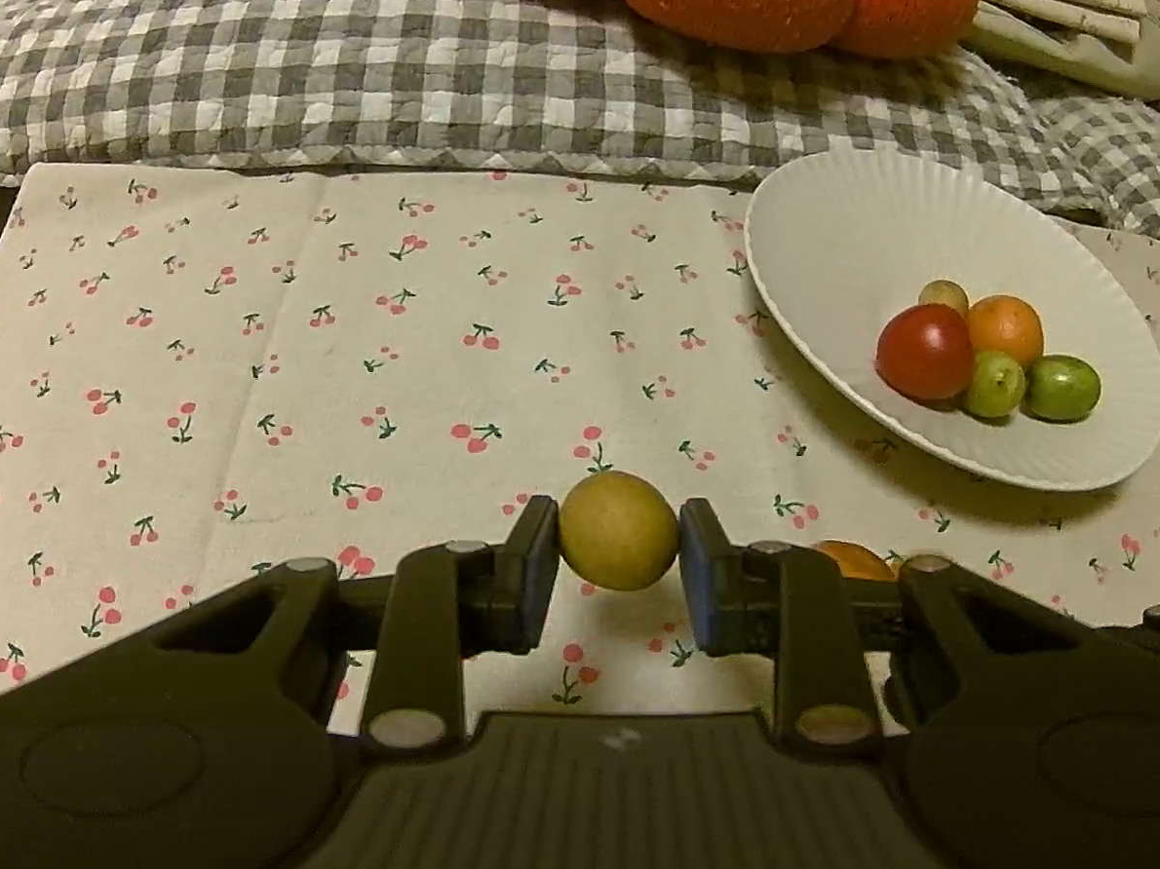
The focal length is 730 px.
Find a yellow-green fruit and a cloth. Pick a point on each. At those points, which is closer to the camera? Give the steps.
Yellow-green fruit: at (616, 522), depth ≈ 14.0 cm
Cloth: at (188, 381), depth ≈ 24.6 cm
Comparison: 14.0 < 24.6
Closer: yellow-green fruit
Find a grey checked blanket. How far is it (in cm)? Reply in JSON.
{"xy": [350, 34], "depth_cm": 34.0}
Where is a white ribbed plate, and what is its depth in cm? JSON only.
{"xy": [849, 232], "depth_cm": 33.8}
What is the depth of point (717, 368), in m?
0.290
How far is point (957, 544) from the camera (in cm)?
24.6
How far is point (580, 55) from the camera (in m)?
0.363
